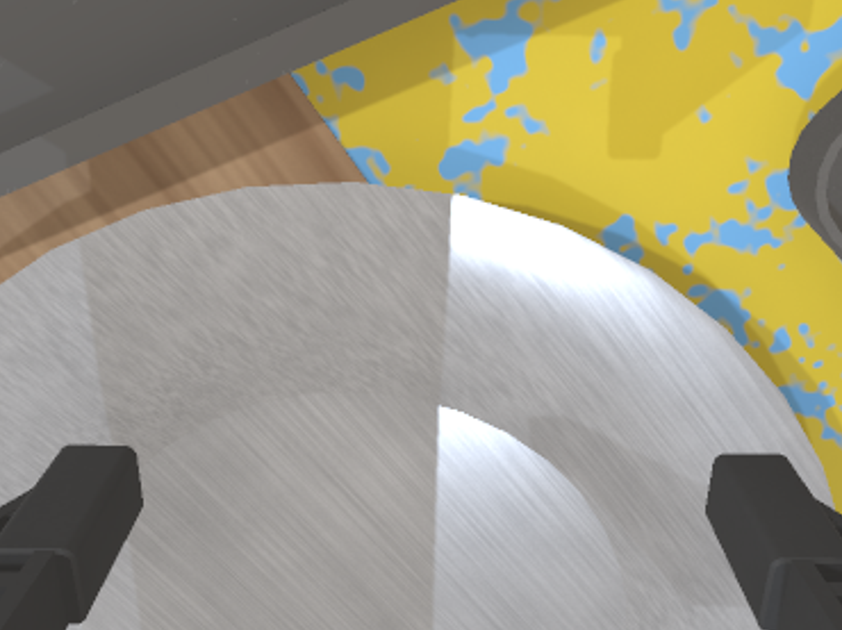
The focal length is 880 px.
[INFO] forward gap from the fingertips along the tool axis to the plate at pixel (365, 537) (cm): 7.8
[INFO] point (494, 276) sideways correction (cm): 1.5 to the right
[INFO] wrist-cam vertical offset from the gripper's centerline to the plate (cm): 7.0 down
[INFO] point (494, 276) offset from the jaw tips along pointing direction (cm): 7.1
[INFO] hand lateral shift for the plate (cm): 1.7 to the left
